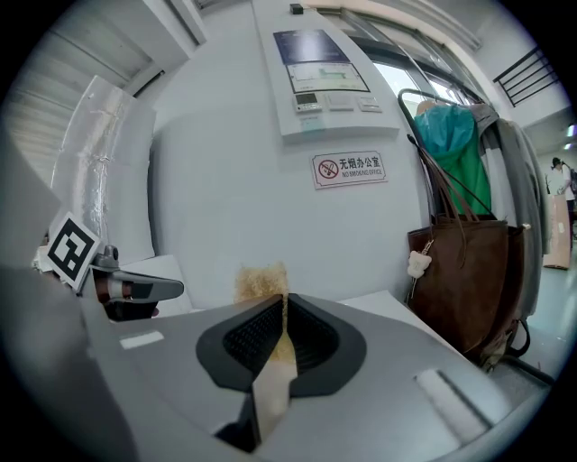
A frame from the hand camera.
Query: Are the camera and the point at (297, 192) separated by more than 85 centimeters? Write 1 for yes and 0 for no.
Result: 0
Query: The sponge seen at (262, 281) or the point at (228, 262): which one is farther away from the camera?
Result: the point at (228, 262)
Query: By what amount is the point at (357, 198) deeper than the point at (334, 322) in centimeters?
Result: 33.6 centimeters
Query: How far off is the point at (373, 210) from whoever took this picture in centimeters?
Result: 39.4 centimeters
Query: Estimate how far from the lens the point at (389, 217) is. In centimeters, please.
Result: 38.9 centimeters
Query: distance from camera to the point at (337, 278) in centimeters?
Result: 40.7 centimeters
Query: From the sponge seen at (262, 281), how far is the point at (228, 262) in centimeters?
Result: 36.3 centimeters
